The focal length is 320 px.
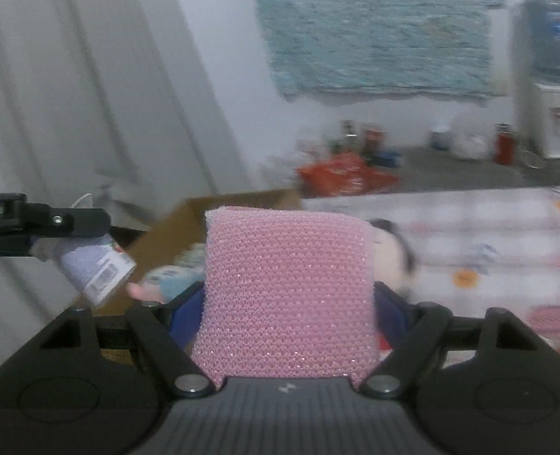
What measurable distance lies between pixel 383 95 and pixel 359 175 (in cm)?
55.8

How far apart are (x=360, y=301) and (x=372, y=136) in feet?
5.885

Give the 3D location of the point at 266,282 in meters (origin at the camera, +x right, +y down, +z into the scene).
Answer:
(-0.005, 0.021, 0.124)

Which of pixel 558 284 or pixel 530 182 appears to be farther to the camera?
pixel 530 182

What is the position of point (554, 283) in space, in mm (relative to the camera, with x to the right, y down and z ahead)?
(342, 75, 296)

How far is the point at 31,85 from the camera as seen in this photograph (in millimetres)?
1040

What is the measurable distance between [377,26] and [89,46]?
1.422 m

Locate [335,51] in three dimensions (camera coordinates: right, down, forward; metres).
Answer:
(0.298, -0.950, 1.562)

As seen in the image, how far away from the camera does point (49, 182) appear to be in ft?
4.003

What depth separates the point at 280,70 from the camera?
70.05 inches

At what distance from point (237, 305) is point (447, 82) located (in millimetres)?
1713

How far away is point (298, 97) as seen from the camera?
1851 mm

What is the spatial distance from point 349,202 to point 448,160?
1.122 m

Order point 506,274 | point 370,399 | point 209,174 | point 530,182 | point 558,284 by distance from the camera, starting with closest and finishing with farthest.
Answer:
1. point 370,399
2. point 558,284
3. point 506,274
4. point 530,182
5. point 209,174

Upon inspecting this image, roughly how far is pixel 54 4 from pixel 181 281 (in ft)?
5.059

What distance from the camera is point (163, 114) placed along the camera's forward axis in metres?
1.540

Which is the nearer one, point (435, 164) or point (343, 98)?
point (435, 164)

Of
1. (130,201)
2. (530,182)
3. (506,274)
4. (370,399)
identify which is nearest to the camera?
(370,399)

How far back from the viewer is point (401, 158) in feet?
5.311

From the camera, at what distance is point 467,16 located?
1.123 meters

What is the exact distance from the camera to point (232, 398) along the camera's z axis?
0.182 ft

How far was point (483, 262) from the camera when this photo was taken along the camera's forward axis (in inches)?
15.05

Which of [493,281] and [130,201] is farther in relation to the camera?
[130,201]
